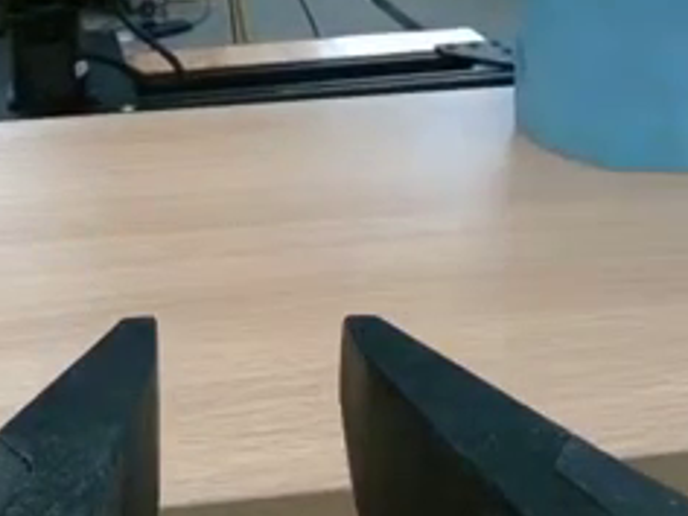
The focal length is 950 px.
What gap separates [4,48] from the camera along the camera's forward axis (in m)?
0.764

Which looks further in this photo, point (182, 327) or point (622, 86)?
point (622, 86)

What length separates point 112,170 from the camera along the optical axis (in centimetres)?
30.0

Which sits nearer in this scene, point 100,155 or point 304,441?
point 304,441

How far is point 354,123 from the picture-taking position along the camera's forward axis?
343mm

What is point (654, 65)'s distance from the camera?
29.7 cm

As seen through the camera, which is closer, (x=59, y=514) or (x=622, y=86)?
(x=59, y=514)

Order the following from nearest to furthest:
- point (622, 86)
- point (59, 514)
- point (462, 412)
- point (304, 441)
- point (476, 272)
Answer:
point (59, 514) → point (462, 412) → point (304, 441) → point (476, 272) → point (622, 86)

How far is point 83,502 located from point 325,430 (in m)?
0.138

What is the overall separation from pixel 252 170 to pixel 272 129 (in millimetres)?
35

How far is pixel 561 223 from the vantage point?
0.932 ft

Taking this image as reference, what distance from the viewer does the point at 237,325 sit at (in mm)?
229

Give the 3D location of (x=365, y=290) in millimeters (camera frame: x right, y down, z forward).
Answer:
(4, 8, 248)

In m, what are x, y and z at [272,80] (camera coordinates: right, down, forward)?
(-0.060, -0.144, 0.757)

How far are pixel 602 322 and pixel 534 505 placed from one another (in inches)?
7.09

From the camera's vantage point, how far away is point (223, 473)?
0.185 meters

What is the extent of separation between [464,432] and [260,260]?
0.180 m

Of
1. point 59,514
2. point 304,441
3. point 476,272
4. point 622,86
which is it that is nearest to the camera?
point 59,514

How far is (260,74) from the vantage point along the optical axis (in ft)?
2.487

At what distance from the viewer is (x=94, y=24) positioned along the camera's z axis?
0.777m

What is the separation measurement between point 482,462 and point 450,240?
0.200 meters

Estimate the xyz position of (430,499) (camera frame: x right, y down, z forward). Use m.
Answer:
(0.007, 0.020, 0.083)

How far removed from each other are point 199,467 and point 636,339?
0.359ft
